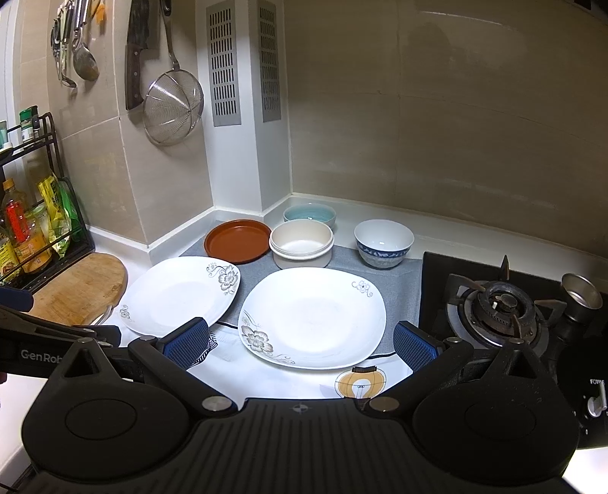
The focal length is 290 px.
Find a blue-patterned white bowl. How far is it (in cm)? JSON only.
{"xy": [385, 241], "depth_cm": 56.2}
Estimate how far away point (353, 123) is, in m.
0.554
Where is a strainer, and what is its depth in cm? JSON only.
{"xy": [174, 100], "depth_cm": 42.6}
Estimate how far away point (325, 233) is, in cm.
56.2
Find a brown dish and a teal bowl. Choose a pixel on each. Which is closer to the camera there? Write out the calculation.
Brown dish: pixel (239, 241), depth ≈ 61.3 cm
Teal bowl: pixel (315, 211), depth ≈ 67.6 cm
Comparison: 61.3 < 67.6
Closer: brown dish
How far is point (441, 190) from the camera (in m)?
0.541
